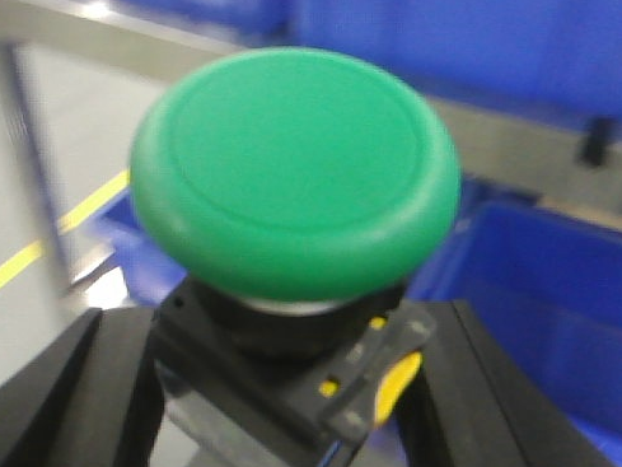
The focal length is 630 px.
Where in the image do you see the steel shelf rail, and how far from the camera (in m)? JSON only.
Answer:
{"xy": [113, 26], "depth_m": 0.598}

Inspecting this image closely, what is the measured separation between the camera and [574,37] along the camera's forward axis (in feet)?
1.518

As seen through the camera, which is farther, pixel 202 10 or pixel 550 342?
pixel 550 342

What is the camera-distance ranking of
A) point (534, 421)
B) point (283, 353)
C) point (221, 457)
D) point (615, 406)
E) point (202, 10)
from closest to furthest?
point (534, 421) < point (283, 353) < point (221, 457) < point (202, 10) < point (615, 406)

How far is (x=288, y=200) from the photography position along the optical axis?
0.089m

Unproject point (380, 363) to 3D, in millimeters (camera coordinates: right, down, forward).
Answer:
(11, 21, 104)

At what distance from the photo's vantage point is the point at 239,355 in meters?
0.112

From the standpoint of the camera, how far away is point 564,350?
948mm

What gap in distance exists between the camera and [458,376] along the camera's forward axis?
0.318ft

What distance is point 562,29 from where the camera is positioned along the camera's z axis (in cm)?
46.3

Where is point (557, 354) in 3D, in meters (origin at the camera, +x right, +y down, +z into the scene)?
(0.353, 0.172, 0.943)

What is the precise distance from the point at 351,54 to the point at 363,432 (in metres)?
0.488

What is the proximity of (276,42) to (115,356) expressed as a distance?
1.692 ft

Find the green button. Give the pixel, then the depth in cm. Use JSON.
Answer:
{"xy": [294, 171], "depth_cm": 9.2}

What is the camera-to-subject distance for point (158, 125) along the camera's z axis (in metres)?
0.095

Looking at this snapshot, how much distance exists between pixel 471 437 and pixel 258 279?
0.034 metres

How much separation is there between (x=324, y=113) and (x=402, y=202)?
2.2cm

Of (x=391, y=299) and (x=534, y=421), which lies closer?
(x=534, y=421)

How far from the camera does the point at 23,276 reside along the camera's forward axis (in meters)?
1.593
